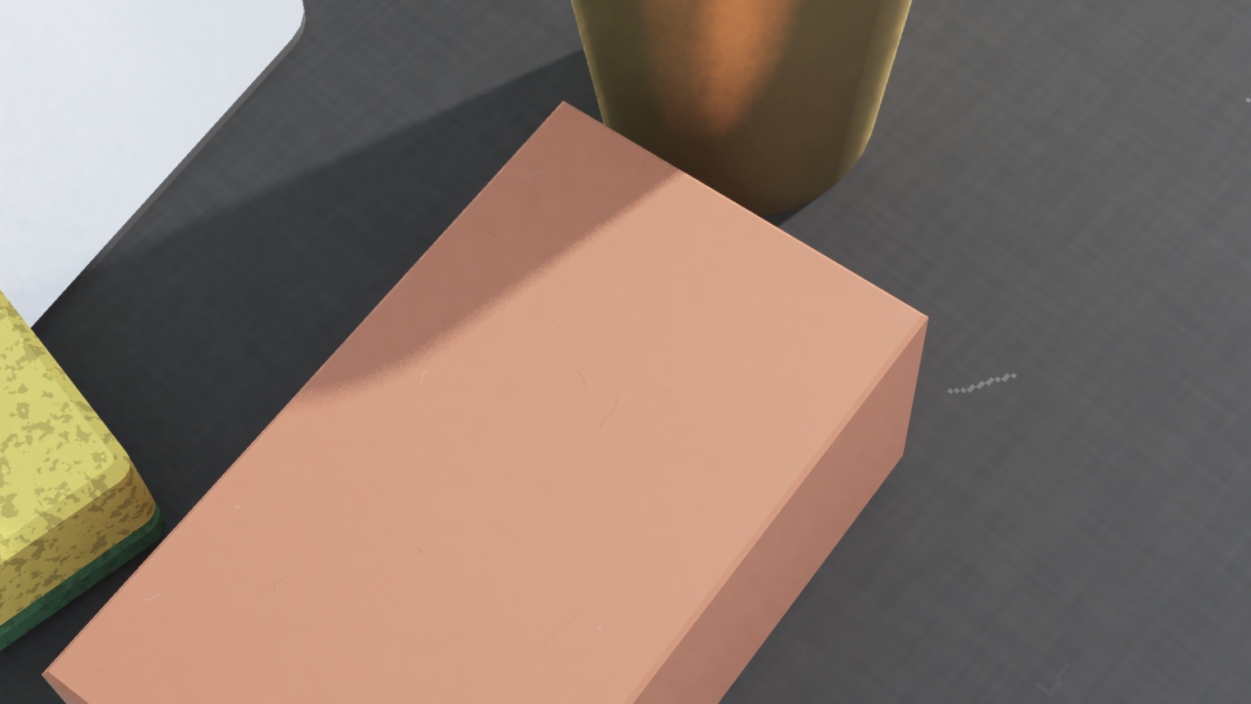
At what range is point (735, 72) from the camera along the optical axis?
313 mm

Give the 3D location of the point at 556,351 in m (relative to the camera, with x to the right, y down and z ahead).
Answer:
(-0.010, 0.000, 0.292)

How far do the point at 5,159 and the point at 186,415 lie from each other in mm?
64

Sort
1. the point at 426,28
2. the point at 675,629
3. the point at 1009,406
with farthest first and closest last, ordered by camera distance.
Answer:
the point at 426,28 > the point at 1009,406 > the point at 675,629

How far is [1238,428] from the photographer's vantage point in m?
0.34

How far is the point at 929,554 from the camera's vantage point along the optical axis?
326mm

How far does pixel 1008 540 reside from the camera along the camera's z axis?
32.7 centimetres

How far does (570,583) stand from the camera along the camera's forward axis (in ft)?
0.90

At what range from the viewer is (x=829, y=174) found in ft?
1.16

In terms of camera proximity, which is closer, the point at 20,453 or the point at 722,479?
the point at 722,479

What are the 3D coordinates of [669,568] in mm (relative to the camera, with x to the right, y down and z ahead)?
(6, 30, 275)

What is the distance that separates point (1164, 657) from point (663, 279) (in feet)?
0.33

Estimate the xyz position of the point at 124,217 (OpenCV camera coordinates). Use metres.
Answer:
(-0.090, -0.024, 0.361)

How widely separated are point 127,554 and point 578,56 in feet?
0.41

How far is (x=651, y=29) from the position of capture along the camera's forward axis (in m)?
0.31

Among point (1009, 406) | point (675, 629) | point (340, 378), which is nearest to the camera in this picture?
point (675, 629)

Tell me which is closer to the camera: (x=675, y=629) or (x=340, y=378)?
(x=675, y=629)

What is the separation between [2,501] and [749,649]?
0.12m

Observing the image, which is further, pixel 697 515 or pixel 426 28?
pixel 426 28

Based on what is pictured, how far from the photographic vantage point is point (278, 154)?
0.37m

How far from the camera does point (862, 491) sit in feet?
1.05

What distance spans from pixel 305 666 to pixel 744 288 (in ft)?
0.27

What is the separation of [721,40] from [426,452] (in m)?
0.08
